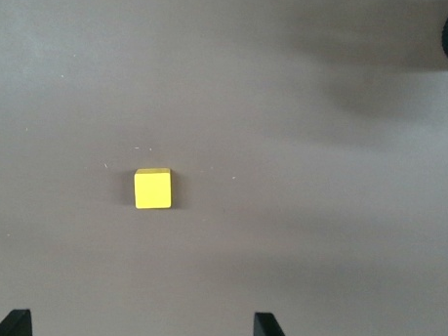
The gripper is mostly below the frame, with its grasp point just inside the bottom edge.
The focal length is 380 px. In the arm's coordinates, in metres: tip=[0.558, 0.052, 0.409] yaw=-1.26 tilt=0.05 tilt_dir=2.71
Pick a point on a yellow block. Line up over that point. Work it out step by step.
Yellow block: pixel (152, 182)
Going straight down, the gripper lands at: (170, 187)
Offset right in the image ~ -0.024 m
Offset up in the image ~ 0.007 m
Image right, in the arm's axes = (cos(yaw), sin(yaw)) = (cos(-1.26), sin(-1.26)) = (0.306, -0.952)
Image up, in the arm's axes = (-sin(yaw), cos(yaw)) = (0.952, 0.306)
Move = offset right * image right + offset up * image up = -0.024 * (0.306, -0.952) + 0.007 * (0.952, 0.306) = (-0.001, 0.025) m
Goal = tip + move = (0.558, 0.052) + (-0.001, 0.025) = (0.557, 0.077) m
Length of the move = sqrt((-0.001)**2 + 0.025**2) = 0.025 m
Lined up already (within 0.02 m)? 0.025 >= 0.02, so no
